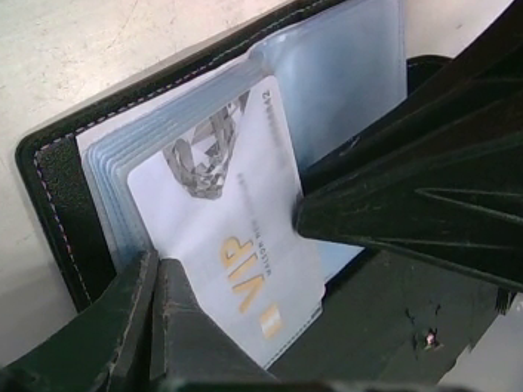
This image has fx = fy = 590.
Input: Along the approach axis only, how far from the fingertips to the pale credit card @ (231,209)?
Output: roughly 2.1 centimeters
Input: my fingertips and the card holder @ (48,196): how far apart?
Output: roughly 3.5 centimeters
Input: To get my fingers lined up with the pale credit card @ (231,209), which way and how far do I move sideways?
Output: 2.0 centimeters to the right
